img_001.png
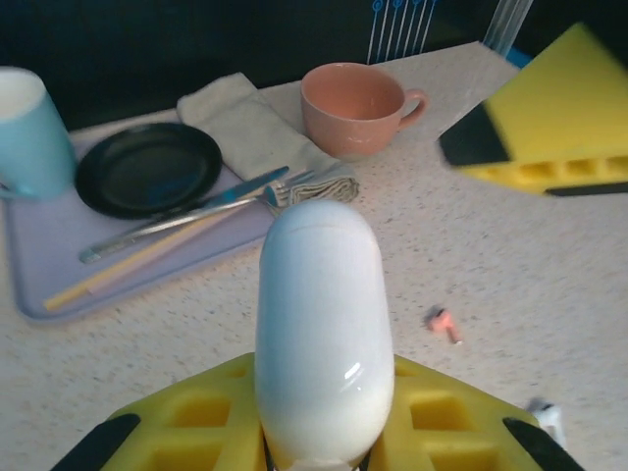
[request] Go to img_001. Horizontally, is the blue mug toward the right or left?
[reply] Left.
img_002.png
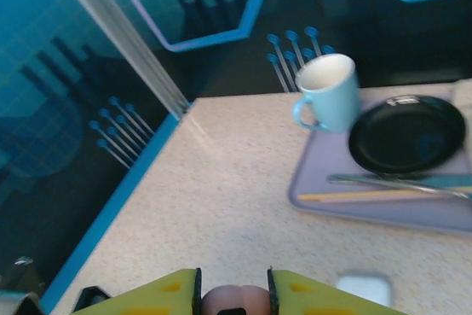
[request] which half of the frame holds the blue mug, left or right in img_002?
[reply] Right.
